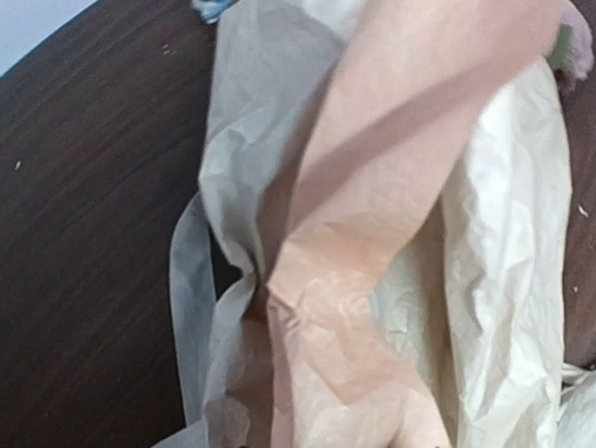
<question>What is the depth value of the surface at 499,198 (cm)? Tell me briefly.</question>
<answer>Around 12.7 centimeters.</answer>
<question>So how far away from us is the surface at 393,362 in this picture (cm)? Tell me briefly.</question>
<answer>10.2 centimeters, roughly.</answer>
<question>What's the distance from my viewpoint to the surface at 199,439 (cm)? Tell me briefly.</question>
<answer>Roughly 17.5 centimeters from the viewpoint.</answer>
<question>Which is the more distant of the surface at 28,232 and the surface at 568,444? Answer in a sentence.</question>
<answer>It would be the surface at 28,232.</answer>
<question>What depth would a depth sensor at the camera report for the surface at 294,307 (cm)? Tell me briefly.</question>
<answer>Roughly 10.4 centimeters from the viewpoint.</answer>
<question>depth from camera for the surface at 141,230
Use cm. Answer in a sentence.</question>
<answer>Its depth is about 23.2 centimeters.</answer>
